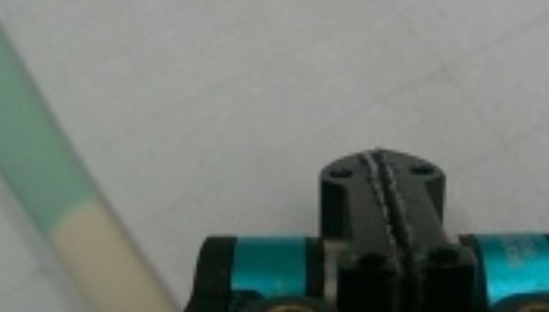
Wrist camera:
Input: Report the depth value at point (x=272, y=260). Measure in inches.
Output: 3.2 inches.
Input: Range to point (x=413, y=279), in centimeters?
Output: 7.3 centimeters.
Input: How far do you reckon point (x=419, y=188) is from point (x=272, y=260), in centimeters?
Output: 2.2 centimeters.
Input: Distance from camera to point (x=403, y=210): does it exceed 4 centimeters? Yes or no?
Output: Yes.
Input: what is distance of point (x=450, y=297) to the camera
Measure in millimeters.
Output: 72 millimeters.
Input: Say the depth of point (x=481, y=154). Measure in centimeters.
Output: 11.3 centimeters.
